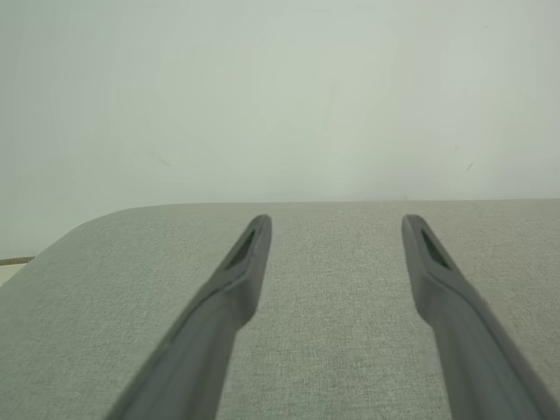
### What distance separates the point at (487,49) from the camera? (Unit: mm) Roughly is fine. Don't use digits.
Four hundred eighty-four millimetres.

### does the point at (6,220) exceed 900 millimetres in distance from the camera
No.

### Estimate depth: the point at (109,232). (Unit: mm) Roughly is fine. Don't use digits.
Four hundred thirty-five millimetres.

